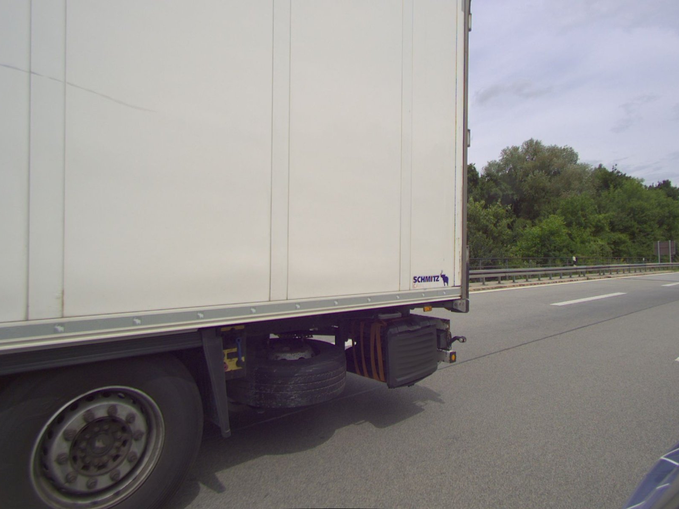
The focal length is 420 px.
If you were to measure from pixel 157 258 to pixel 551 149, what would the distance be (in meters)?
71.1

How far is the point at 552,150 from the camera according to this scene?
61.4 metres

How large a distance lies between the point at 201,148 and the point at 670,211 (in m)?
61.6

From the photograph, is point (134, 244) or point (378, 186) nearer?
point (134, 244)

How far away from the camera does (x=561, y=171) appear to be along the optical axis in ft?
208

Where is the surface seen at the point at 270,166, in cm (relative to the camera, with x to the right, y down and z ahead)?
(-43, -52, 261)

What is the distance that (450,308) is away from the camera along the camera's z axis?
35.7ft

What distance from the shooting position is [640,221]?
45015mm

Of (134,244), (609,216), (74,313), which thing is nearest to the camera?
(74,313)

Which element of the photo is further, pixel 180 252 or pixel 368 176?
pixel 368 176

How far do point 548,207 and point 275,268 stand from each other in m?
54.4

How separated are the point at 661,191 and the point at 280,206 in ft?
205

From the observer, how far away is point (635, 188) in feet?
159

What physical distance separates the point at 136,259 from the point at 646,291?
743 inches

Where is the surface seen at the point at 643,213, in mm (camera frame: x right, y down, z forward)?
(33165, -4297, 46274)

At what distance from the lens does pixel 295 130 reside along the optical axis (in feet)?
8.85

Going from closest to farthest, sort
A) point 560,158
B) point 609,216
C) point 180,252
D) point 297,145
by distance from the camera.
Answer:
point 180,252 < point 297,145 < point 609,216 < point 560,158

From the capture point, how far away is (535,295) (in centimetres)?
1430

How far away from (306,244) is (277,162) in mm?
547

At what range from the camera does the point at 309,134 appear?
9.10ft

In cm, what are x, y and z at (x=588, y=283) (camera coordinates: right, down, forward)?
(1138, 130, 1939)

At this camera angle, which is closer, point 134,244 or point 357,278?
point 134,244

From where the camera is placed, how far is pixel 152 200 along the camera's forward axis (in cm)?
214
